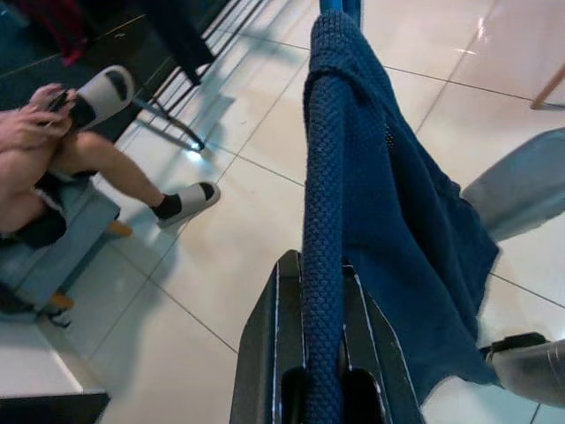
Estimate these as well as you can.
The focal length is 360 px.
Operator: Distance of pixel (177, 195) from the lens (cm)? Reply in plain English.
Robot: The camera sees pixel (177, 195) at a depth of 106.4 centimeters.
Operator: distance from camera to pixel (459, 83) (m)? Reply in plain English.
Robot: Looking through the camera, pixel (459, 83) is about 1.001 meters away.
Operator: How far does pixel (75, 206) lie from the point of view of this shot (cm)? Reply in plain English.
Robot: Pixel (75, 206) lies at roughly 93.5 centimeters from the camera.
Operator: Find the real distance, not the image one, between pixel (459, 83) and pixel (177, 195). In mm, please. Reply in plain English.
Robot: distance from pixel (459, 83) to pixel (177, 195) is roughly 872 millimeters
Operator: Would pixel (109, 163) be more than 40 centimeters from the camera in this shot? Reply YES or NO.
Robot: YES
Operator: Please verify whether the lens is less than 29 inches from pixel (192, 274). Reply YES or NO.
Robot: NO
